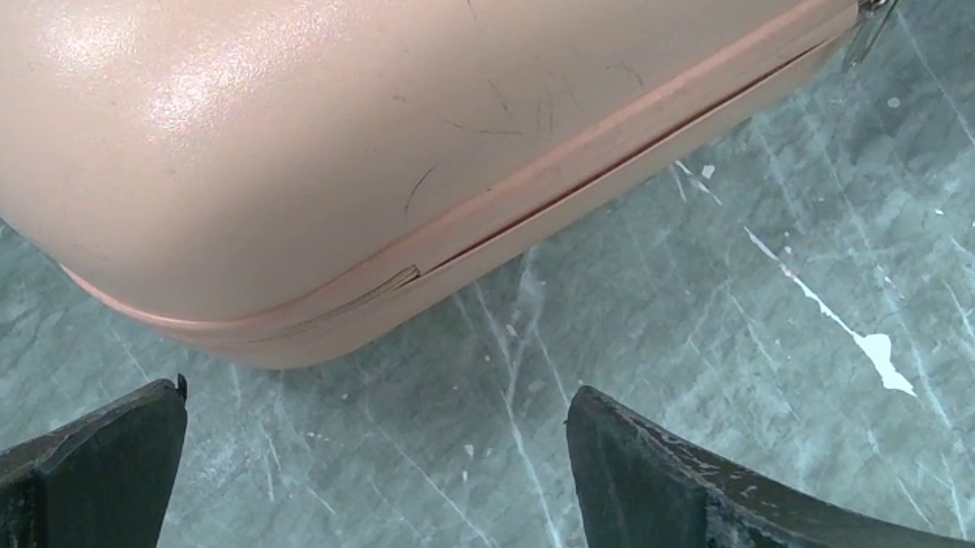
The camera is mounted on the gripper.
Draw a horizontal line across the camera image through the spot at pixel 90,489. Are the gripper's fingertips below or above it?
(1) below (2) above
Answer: (2) above
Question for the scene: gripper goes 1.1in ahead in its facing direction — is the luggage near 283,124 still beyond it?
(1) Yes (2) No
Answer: (1) Yes
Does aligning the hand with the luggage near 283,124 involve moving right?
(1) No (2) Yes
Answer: (1) No
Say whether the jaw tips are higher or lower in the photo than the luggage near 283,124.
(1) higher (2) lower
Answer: (2) lower
